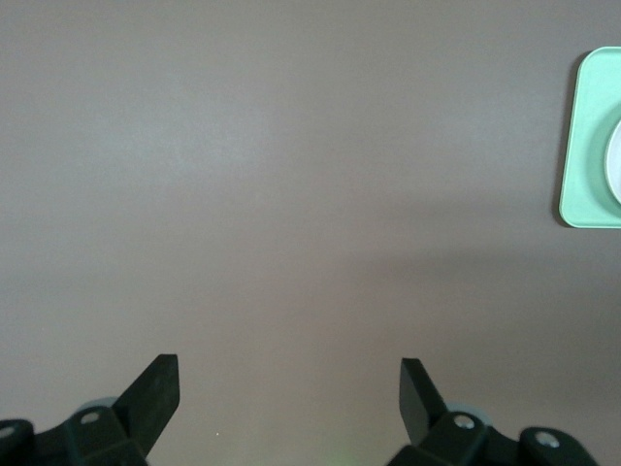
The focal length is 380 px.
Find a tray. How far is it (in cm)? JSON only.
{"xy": [589, 206], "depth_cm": 59.0}
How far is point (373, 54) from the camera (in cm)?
55.6
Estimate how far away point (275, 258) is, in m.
0.609
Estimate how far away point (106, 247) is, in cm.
60.7
